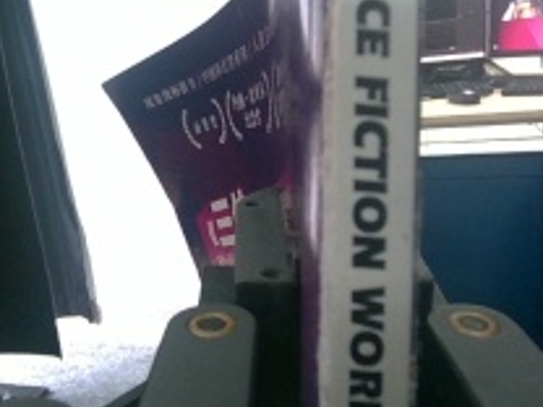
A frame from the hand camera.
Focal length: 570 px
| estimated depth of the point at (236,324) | 7 cm |
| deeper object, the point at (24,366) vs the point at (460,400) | the point at (24,366) |
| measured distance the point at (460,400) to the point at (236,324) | 3 cm |
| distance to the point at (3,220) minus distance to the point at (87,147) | -45 cm |
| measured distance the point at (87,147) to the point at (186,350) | 192 cm |
